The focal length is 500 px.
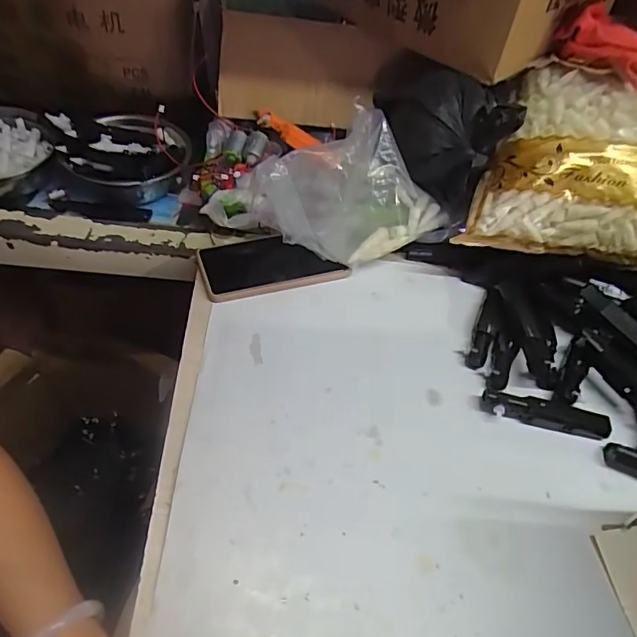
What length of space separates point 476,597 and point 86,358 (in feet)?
2.32

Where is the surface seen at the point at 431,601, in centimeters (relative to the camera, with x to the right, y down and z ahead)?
(8.6, 21.7, 38.0)

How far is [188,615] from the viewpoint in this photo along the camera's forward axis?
347 millimetres

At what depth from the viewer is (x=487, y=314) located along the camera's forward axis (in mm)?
564

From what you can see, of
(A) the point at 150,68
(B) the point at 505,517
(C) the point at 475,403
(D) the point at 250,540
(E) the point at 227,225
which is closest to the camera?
(D) the point at 250,540

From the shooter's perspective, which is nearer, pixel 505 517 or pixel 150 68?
pixel 505 517

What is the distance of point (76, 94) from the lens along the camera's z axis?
0.67 metres

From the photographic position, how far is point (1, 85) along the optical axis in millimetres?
684

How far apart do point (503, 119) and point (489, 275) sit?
0.547 feet

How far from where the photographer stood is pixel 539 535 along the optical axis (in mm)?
426

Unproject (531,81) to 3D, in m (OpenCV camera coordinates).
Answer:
(0.226, -0.252, 0.551)

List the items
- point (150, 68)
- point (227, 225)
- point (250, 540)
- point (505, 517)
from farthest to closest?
point (150, 68), point (227, 225), point (505, 517), point (250, 540)

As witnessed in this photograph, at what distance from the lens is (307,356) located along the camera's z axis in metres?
0.50

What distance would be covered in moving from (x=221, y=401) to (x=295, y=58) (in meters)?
0.46

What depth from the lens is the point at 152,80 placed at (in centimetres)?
67.6

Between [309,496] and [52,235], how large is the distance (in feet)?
1.33

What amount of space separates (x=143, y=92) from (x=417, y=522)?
2.124ft

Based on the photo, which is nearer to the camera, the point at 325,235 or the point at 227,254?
the point at 325,235

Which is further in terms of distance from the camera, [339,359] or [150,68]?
[150,68]

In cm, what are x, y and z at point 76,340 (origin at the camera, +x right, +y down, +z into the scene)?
(-41.3, 3.8, 81.7)

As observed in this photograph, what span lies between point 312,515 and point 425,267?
13.16 inches

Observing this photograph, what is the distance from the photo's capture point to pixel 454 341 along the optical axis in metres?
0.54

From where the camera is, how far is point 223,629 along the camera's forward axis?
1.135ft
